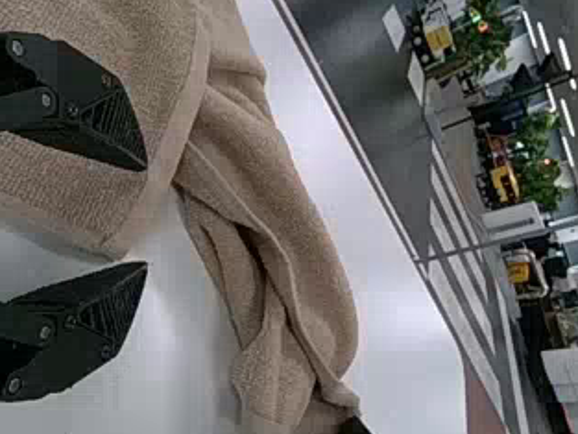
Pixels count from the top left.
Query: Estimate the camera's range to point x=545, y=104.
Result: About 367.8 in
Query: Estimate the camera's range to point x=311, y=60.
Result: About 113.6 in
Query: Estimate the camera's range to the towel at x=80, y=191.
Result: About 7.7 in
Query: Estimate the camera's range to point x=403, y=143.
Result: About 180.4 in
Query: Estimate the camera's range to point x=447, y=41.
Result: About 309.9 in
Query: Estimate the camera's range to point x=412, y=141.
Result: About 196.9 in
